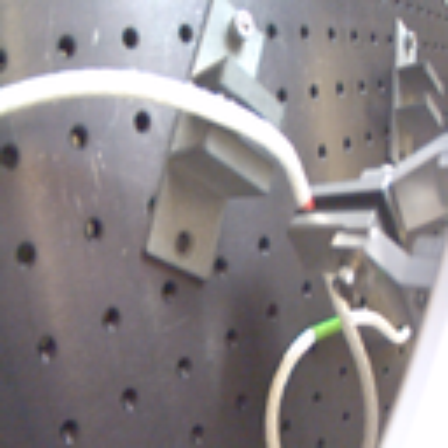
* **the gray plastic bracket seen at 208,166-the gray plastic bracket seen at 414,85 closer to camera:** the gray plastic bracket seen at 208,166
